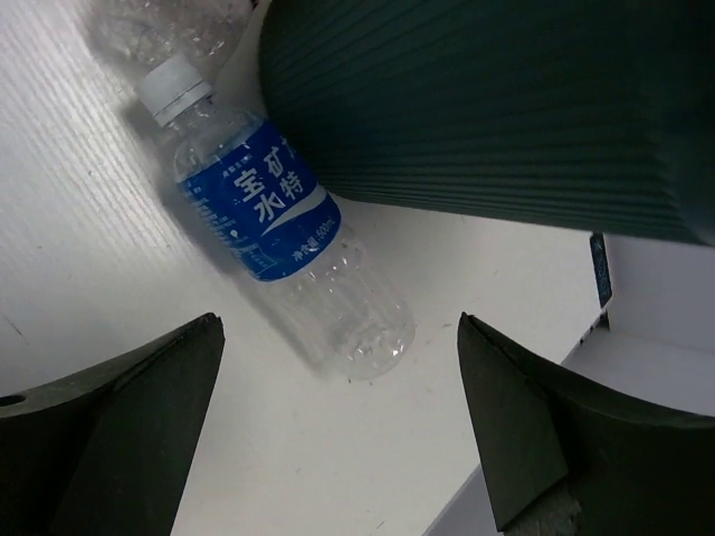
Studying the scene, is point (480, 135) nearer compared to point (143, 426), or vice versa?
point (143, 426)

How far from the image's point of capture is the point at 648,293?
0.553 m

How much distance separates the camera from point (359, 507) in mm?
357

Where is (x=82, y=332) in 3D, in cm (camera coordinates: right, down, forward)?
(-14.3, 3.0, 22.5)

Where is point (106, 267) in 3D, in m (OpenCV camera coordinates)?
(-0.132, -0.004, 0.228)

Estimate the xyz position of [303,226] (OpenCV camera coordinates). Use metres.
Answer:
(-0.028, -0.025, 0.222)

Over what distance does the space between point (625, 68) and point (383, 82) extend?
3.67 inches

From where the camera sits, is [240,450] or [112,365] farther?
[240,450]

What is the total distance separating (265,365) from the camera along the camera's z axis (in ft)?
0.952

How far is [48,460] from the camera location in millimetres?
66

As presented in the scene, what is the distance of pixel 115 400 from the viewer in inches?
3.27

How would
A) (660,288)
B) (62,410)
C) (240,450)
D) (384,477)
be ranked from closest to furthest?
(62,410) < (240,450) < (384,477) < (660,288)

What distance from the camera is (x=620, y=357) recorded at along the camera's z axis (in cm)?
57.7

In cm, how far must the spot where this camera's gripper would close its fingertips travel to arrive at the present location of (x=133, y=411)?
7.3

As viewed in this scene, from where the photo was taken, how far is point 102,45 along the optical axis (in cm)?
21.4

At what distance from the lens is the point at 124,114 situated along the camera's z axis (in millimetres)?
224

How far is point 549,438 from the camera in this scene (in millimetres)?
79

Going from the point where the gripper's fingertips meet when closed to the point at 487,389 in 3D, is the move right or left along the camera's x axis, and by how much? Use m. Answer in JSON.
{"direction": "right", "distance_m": 0.041}

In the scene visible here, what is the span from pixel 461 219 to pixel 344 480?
0.784 ft

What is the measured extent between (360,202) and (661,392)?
17.73 inches

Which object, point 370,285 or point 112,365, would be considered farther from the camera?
point 370,285

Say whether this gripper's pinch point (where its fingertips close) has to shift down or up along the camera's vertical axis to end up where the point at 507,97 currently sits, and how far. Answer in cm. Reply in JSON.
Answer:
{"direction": "up", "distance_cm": 7.0}

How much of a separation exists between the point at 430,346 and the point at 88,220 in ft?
0.899

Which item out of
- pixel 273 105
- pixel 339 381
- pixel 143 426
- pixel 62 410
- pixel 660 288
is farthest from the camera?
pixel 660 288

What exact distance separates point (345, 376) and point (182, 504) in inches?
5.29

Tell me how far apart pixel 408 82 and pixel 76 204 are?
17.3 cm

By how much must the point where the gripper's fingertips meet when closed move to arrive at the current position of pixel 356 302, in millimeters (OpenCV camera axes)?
(6, 4, 180)
